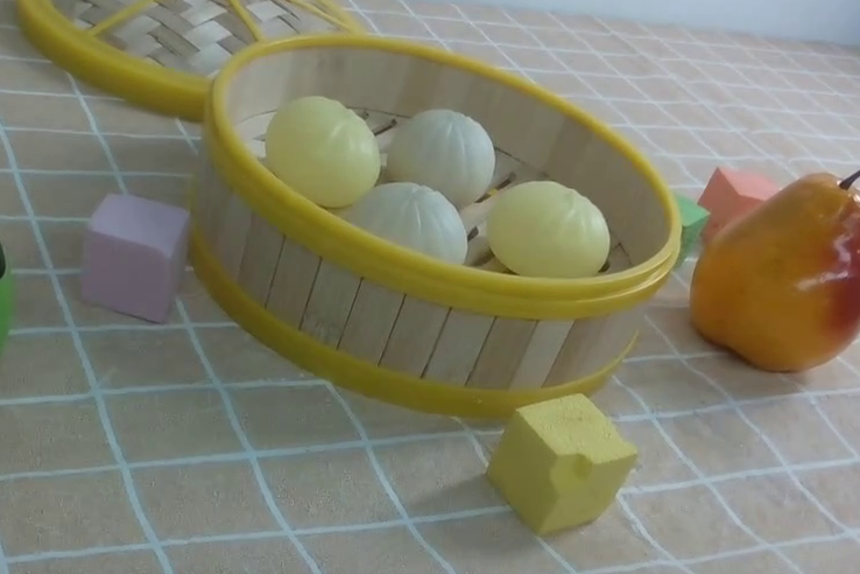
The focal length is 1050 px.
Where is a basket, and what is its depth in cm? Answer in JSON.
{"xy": [456, 341], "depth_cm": 40.9}
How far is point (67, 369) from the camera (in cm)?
39.8
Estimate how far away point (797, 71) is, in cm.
94.6
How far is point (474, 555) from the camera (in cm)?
37.5
